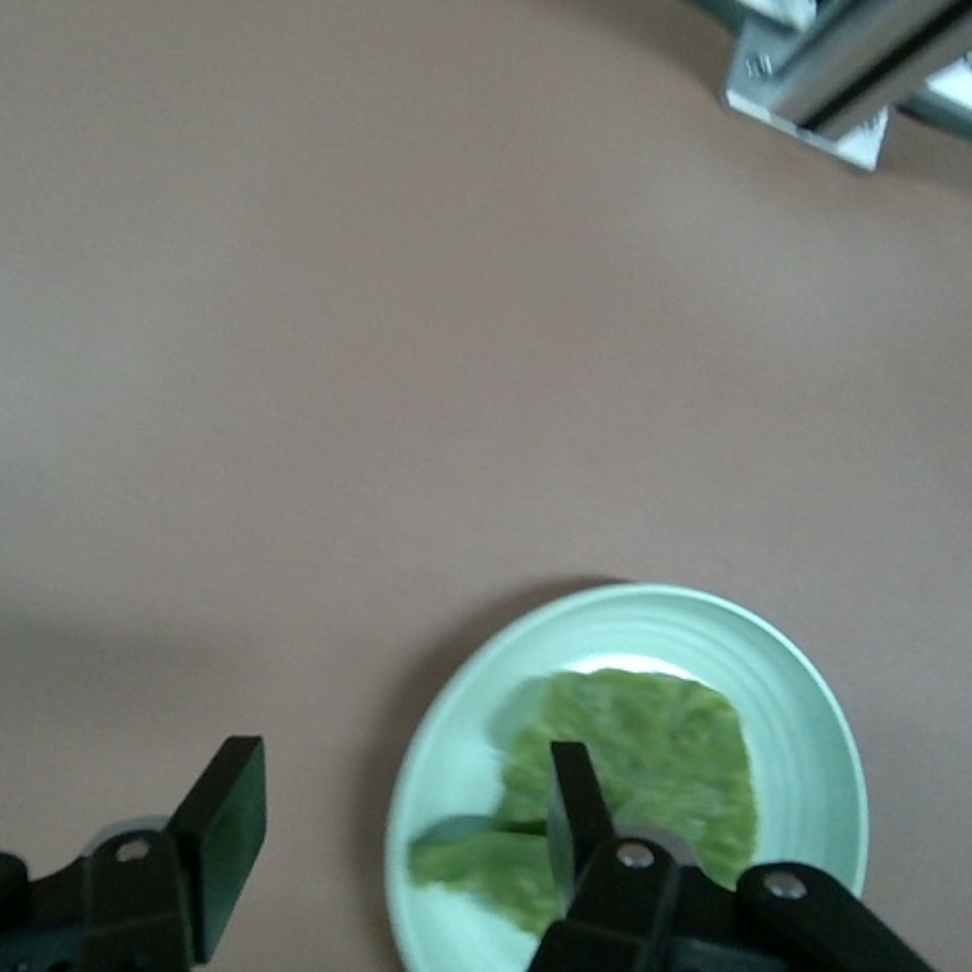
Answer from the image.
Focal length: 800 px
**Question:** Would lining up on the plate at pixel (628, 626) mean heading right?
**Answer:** Yep

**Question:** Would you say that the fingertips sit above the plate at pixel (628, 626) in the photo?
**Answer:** Nope

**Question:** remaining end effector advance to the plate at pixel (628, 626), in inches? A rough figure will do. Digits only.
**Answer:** 6

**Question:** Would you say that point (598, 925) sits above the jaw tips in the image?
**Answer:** Nope

